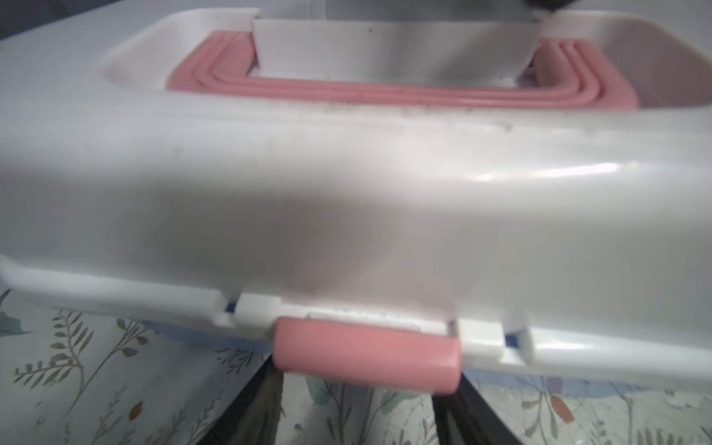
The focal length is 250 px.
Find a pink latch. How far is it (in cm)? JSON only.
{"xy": [349, 348], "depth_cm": 6.4}
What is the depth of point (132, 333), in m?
0.151
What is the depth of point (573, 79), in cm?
6.4
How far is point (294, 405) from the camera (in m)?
0.127
